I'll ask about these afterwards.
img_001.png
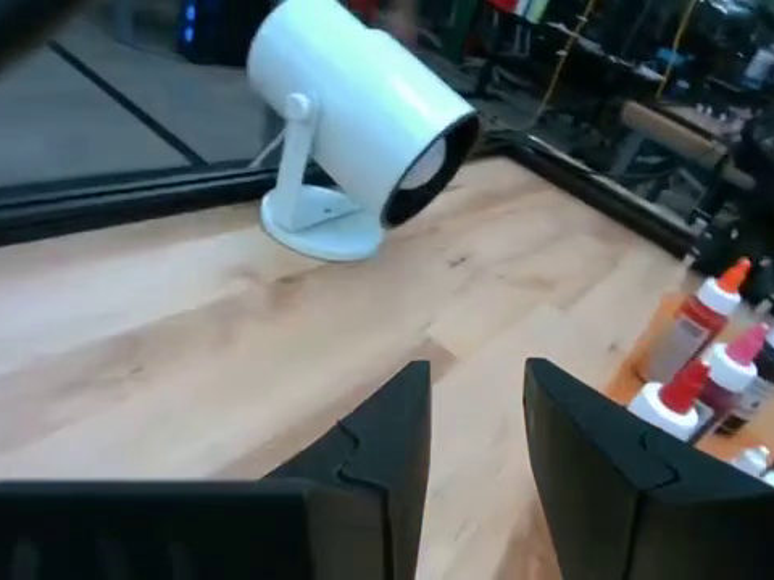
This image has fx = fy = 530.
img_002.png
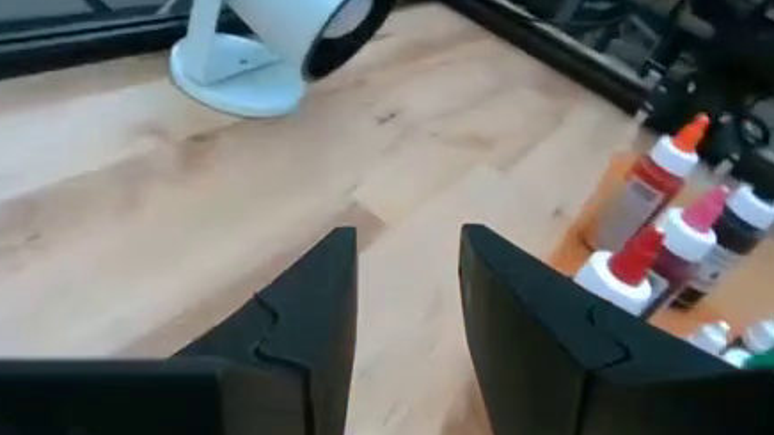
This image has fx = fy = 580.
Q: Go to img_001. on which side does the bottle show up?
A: right
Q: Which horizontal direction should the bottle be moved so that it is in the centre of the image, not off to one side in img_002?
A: left
